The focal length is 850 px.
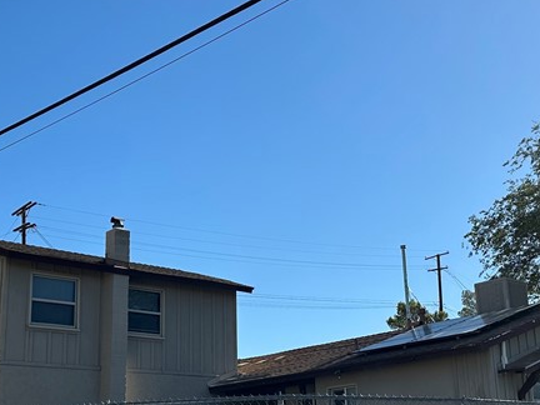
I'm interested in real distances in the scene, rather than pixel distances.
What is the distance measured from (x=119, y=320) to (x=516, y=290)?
9.66 metres

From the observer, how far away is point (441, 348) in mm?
16346

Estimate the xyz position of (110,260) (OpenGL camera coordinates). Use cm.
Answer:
(-367, -136, -1964)

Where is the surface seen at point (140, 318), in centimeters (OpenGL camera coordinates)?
(-302, -271, -1981)

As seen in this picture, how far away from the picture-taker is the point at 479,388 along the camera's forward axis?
53.3 ft

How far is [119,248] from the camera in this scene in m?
20.4

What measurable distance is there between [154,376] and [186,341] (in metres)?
1.29

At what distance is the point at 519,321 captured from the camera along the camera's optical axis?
56.5 ft

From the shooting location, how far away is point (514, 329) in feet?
54.9

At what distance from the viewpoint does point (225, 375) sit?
68.6ft

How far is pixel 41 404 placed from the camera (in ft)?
58.3

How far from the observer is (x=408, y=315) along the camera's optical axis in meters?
41.7

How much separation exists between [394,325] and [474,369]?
2841 cm

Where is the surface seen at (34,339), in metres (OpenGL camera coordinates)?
(-4.98, -2.91, -17.99)

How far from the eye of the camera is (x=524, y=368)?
16.4 metres
